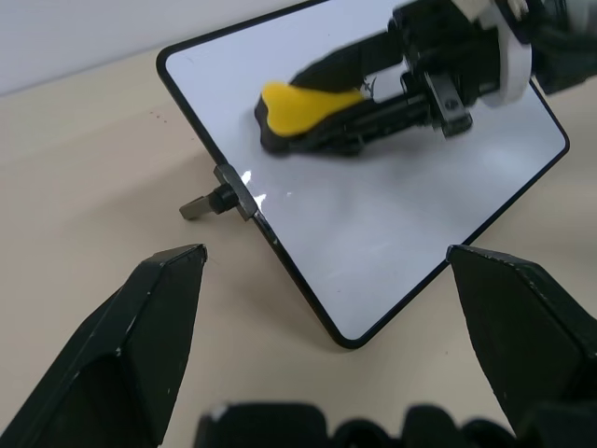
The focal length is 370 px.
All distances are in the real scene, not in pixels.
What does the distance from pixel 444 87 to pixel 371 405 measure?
16.7 centimetres

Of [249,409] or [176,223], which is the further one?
[176,223]

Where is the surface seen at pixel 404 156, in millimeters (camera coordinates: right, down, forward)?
(71, -47, 245)

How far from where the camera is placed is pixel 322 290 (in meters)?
0.205

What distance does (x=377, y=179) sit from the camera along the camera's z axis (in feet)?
0.766

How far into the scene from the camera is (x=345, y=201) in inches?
8.75

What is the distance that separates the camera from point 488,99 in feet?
0.640

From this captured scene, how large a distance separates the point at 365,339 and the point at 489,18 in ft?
0.572

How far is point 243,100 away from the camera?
214 millimetres

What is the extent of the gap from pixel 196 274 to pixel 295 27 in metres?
0.201

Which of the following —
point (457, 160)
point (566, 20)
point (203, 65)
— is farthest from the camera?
point (457, 160)

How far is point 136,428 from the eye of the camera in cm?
6.6

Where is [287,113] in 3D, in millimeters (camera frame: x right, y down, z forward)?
(-6, -62, 201)

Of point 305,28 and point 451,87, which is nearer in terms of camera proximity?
point 451,87

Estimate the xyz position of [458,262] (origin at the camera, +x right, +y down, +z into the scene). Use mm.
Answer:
(45, 10, 102)

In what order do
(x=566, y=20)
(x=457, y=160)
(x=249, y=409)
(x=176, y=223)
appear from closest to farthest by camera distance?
(x=249, y=409)
(x=566, y=20)
(x=457, y=160)
(x=176, y=223)

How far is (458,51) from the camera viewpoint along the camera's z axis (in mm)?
177

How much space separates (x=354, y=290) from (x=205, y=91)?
0.462 feet

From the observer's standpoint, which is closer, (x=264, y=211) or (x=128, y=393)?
(x=128, y=393)

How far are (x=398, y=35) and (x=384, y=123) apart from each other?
0.051m

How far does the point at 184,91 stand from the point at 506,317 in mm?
190

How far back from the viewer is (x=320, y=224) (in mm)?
214

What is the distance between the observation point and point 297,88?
20.6 cm
